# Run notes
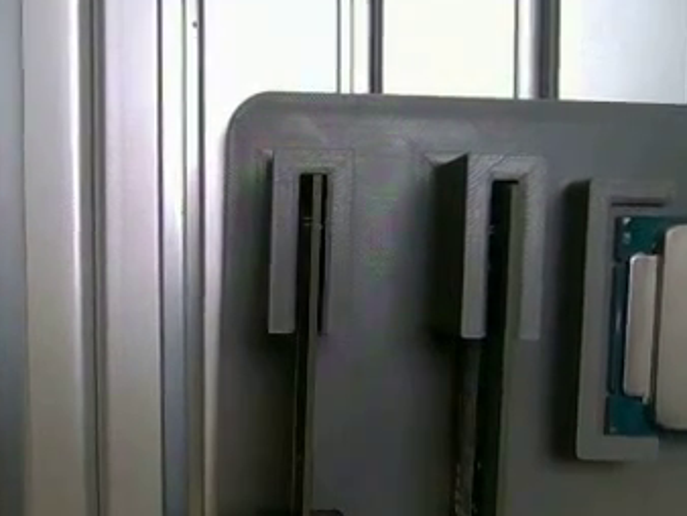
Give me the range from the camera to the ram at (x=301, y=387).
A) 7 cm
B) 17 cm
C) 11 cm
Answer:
B
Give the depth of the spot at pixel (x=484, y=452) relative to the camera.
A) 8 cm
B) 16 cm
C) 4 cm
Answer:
B
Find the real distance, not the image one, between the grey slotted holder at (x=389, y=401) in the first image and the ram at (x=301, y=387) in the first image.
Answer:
2 cm
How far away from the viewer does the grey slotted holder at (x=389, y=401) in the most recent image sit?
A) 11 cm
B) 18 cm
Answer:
B
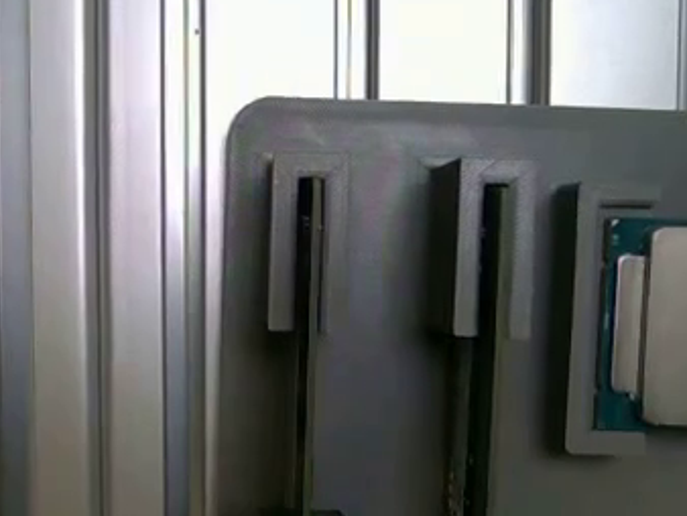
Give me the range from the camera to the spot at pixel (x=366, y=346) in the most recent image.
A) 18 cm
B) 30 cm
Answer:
A
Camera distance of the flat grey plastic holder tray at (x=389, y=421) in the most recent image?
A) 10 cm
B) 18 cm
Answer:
B
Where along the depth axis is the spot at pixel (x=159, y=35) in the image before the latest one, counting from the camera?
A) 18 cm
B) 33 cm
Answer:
A
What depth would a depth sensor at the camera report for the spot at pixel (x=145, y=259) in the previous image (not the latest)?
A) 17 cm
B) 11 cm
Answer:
A
